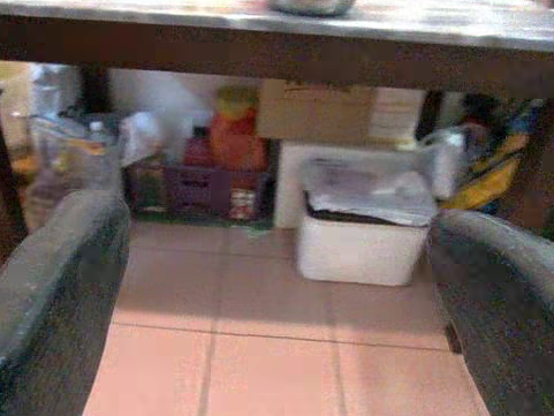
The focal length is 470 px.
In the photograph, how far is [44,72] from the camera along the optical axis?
1131 millimetres

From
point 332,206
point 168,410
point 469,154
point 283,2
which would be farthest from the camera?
point 469,154

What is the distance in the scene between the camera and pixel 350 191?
3.704ft

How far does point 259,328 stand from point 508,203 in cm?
58.9

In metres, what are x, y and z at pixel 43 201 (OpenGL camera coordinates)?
(-0.591, 0.018, -1.156)

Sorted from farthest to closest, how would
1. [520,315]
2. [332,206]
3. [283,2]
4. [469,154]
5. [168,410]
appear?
1. [469,154]
2. [332,206]
3. [168,410]
4. [283,2]
5. [520,315]

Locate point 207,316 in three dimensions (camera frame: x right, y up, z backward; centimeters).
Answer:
(-16.4, -25.5, -111.7)

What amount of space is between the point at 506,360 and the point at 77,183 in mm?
1197

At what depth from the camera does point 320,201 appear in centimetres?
109.0

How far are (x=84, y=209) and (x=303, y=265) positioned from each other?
1137mm

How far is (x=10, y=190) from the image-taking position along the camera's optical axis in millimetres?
884

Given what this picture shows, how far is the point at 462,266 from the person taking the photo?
0.305 feet

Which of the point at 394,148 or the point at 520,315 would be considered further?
the point at 394,148

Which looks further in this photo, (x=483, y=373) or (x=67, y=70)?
(x=67, y=70)

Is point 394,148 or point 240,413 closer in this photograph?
point 240,413

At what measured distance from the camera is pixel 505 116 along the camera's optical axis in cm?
121.0

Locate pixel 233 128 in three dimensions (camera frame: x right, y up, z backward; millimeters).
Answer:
(-119, 218, -1268)

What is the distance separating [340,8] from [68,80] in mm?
835

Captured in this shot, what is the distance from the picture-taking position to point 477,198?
117.6 cm

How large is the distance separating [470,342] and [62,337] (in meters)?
0.072

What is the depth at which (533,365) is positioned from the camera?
73 millimetres

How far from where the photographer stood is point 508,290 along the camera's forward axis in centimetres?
7.9

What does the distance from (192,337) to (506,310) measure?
104.7cm
